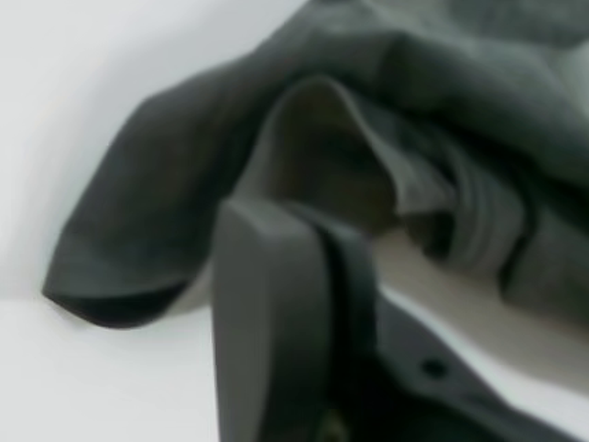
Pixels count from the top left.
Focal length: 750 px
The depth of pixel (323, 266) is 3.6 inches.
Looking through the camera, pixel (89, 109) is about 10.0 inches away.
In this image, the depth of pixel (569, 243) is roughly 10.7 inches.
